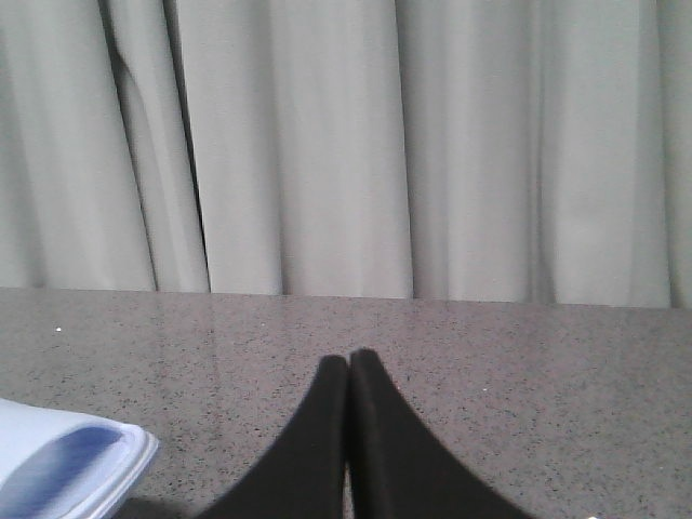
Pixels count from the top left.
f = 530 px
The surface at <587, 291> to the surface at <221, 473>, how far?

About 45.3 centimetres

From the camera, how far is the surface at <388, 202>?

About 61.4 centimetres

What depth does the camera see the surface at <328, 58> at?

About 59.9 centimetres

Say which is nearer to the lens: the surface at <221, 473> or the surface at <89, 348>.

The surface at <221, 473>

